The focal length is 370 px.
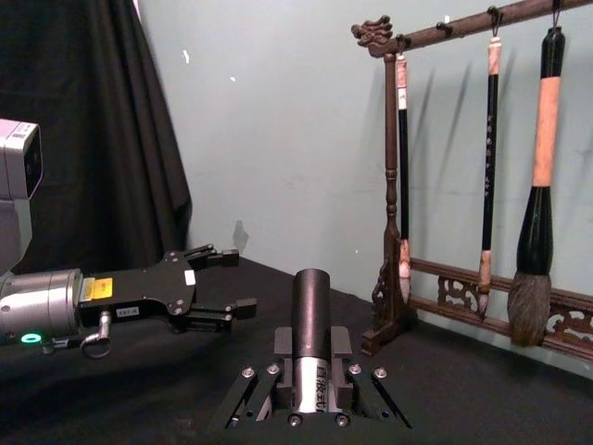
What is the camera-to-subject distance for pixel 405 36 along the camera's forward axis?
34.9 cm

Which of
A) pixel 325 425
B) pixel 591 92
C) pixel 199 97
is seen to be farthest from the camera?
pixel 199 97

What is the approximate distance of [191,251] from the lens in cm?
37.5

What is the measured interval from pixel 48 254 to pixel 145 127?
37.9cm

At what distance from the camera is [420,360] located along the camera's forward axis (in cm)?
40.1

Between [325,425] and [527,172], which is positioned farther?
[527,172]

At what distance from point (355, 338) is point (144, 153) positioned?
722 mm

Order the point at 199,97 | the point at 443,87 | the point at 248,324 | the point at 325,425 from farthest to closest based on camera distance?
the point at 199,97, the point at 248,324, the point at 443,87, the point at 325,425

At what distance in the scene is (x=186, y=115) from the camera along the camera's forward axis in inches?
34.74

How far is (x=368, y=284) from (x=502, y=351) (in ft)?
0.649

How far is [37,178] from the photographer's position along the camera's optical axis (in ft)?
0.845

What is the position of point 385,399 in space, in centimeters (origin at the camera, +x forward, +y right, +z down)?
(12.5, 3.2, 6.1)

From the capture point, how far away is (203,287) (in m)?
0.657

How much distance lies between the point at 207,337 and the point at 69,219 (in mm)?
601

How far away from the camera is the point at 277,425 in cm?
10.1

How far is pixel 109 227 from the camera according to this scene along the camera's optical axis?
933 millimetres

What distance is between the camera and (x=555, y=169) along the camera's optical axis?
0.337 m

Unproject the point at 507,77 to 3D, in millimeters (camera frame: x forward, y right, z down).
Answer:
(352, 208, -142)

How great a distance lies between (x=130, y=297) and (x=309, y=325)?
0.218 metres

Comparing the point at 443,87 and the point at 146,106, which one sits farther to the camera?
the point at 146,106

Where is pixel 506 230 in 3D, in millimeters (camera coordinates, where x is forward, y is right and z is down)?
(382, 224, 8)

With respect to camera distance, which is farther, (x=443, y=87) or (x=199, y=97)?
(x=199, y=97)

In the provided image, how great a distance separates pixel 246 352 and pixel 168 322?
0.154m
